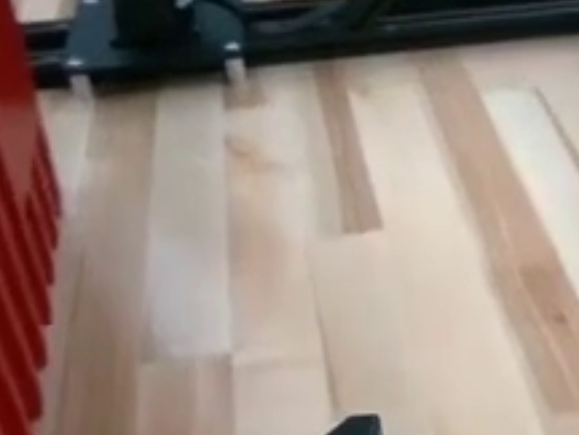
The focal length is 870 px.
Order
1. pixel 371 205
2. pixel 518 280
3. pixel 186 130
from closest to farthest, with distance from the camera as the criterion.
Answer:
pixel 518 280, pixel 371 205, pixel 186 130

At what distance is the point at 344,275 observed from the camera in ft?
1.573

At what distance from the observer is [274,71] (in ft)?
2.225

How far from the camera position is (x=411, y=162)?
0.561m

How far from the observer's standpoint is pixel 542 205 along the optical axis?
50.8 centimetres

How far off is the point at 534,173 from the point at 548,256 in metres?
0.082

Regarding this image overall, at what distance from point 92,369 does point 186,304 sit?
58mm

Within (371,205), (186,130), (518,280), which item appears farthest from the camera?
(186,130)

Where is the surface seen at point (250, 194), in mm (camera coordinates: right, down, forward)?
(-21, -13, 550)

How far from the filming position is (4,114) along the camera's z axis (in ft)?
1.319

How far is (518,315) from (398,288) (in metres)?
0.067

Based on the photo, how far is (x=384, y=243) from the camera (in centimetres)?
49.7

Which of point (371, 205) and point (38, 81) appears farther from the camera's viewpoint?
point (38, 81)

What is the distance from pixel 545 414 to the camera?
38.1 centimetres

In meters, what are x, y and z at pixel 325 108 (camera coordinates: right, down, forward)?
(0.028, -0.075, 0.626)

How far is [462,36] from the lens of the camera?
0.683m

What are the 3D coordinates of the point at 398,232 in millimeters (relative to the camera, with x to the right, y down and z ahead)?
(64, 9, 503)

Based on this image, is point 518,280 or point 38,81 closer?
point 518,280

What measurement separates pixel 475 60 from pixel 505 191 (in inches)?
6.99

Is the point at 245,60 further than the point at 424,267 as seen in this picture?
Yes

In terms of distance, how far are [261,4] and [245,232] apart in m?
0.270

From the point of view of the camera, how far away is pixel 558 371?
0.401 metres

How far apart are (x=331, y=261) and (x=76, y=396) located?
149 millimetres
